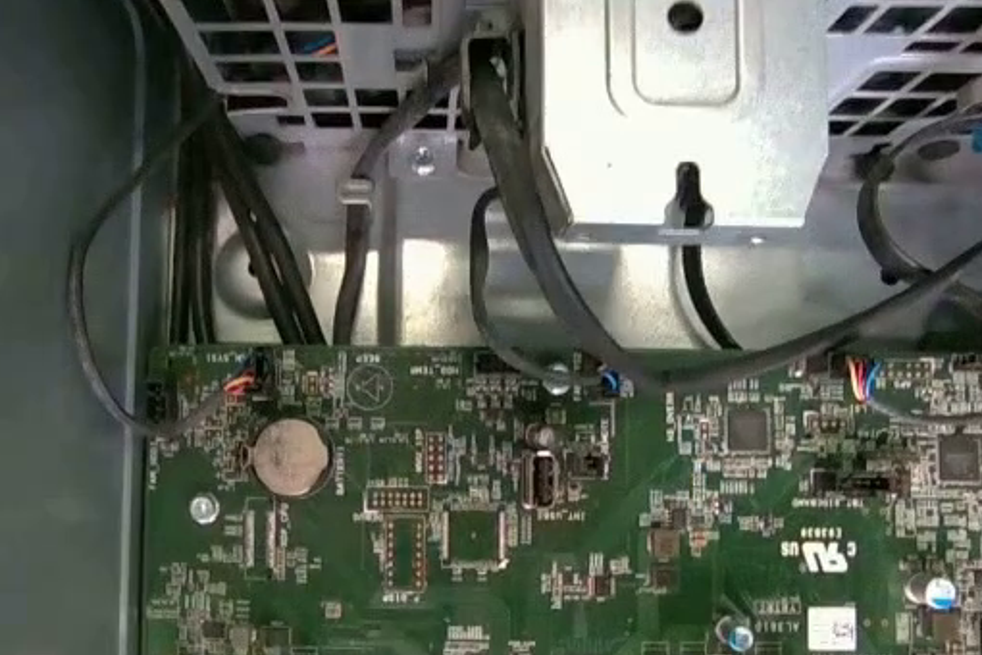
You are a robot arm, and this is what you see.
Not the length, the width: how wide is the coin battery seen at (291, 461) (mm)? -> about 20 millimeters
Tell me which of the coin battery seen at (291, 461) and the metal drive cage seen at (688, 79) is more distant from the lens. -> the coin battery
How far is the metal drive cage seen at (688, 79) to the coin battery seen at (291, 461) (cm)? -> about 12.6 centimeters
